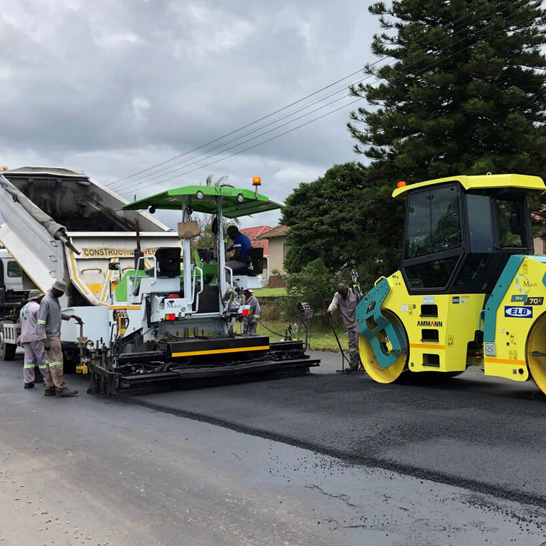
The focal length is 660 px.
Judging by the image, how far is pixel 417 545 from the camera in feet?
11.9

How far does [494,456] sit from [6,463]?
401 centimetres

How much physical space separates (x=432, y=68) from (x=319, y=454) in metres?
12.4

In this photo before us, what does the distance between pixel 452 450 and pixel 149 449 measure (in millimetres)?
2620

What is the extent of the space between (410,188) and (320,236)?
11.5 meters

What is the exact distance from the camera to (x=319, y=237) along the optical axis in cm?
1979

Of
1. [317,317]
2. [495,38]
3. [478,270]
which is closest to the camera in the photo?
[478,270]

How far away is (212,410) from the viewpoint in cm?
728

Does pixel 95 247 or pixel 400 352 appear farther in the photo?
pixel 95 247

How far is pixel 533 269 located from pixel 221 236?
14.9 feet

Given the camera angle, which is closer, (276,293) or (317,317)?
(317,317)

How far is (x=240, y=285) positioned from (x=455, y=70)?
28.2ft

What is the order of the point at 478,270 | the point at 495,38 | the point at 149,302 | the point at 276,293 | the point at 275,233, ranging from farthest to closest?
the point at 275,233 > the point at 276,293 > the point at 495,38 > the point at 149,302 > the point at 478,270

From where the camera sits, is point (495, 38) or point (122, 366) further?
point (495, 38)

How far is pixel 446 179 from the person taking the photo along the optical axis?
7.74 m

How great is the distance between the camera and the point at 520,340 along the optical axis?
6.86m

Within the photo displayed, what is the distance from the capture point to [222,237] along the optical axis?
9.73 m

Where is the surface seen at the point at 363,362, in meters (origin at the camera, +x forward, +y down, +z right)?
(9.13, 1.25, 1.25)

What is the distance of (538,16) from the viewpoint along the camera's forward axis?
1512 cm

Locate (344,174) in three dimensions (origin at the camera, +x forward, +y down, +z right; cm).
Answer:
(2010, -303, 219)

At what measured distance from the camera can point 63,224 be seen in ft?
39.3

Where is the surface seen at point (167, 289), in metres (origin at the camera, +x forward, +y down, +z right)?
(9.28, 0.23, -1.50)

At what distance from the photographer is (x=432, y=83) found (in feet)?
49.4
